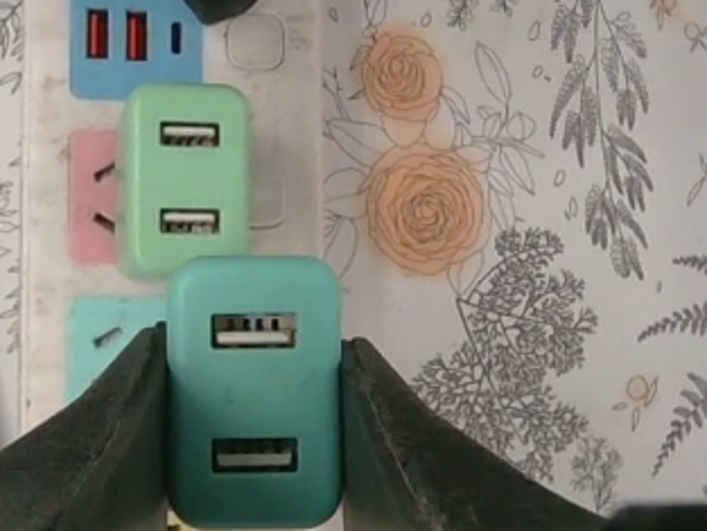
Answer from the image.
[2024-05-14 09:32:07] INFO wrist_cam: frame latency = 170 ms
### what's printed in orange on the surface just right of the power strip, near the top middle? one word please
roses

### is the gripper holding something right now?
yes, it's holding a teal block with two usb ports.

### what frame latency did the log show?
170 ms

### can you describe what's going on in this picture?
a gripper with dark fingers is holding a teal usb charger over a white power strip with coloured sockets. a lighter green charger is sitting on the strip just above it. the strip lies on a white surface printed with flowers, leaves and ferns.

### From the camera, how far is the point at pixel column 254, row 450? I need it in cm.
Roughly 13.1 cm.

